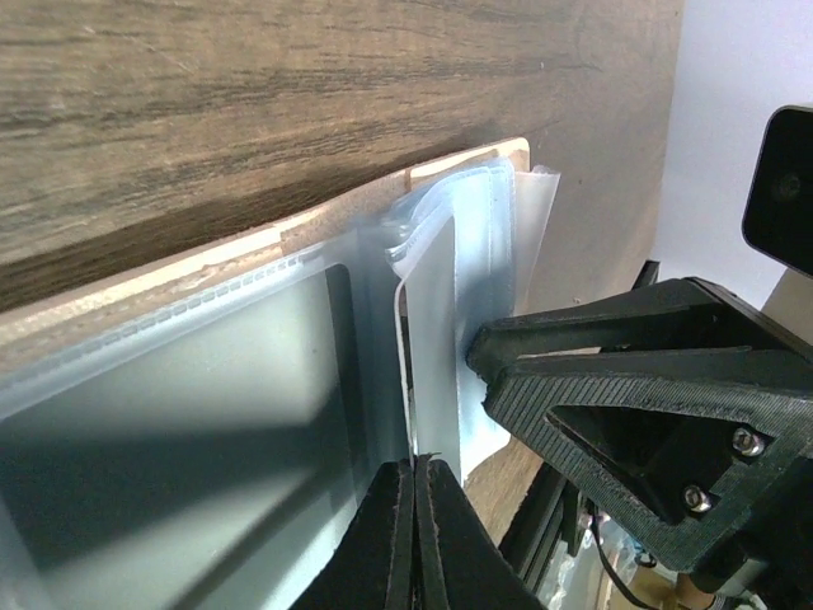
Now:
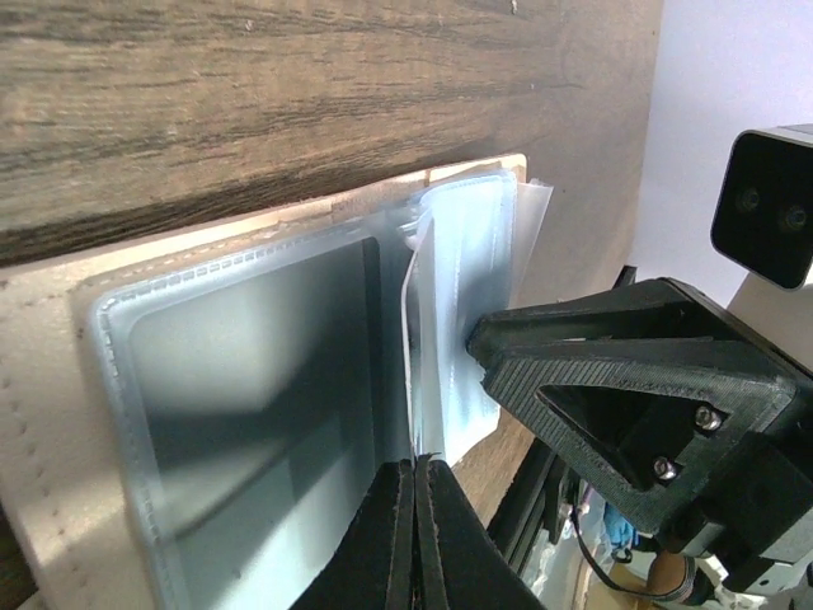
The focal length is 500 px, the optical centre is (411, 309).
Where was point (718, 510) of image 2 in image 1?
[760, 545]
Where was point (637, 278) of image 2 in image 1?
[659, 277]
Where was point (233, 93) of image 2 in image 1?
[147, 59]
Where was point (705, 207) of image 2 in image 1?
[733, 198]
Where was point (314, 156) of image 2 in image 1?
[268, 141]
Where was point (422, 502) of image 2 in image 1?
on the gripper
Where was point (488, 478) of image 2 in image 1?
[499, 493]
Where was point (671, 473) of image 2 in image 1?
[705, 505]
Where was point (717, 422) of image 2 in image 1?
[759, 447]
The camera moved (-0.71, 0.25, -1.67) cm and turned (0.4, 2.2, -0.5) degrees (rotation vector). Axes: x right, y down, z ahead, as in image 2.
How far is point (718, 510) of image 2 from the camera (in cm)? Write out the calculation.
Same point in image 1: (760, 545)
Lens distortion: small
Corrected for the turn = (760, 545) rotated by (-0.4, -2.2, 0.5) degrees = (731, 546)
Disparity in y = 546 - 510 = 36 px
Pixels from centre = 546 - 309 = 237 px
Depth = (focal length * move down - pixels from centre * move ahead) / disparity = (500 * 0.25 - 237 * (-1.67)) / 36 = (125 - (-395.79)) / 36 = 520.79 / 36 = 14.5 cm
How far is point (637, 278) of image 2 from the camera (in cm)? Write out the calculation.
Same point in image 1: (659, 277)
Lens distortion: small
Corrected for the turn = (659, 277) rotated by (-0.4, -2.2, 0.5) degrees = (636, 283)
Disparity in y = 283 - 278 = 5 px, too small to triangulate
Depth ~ 65.9 cm
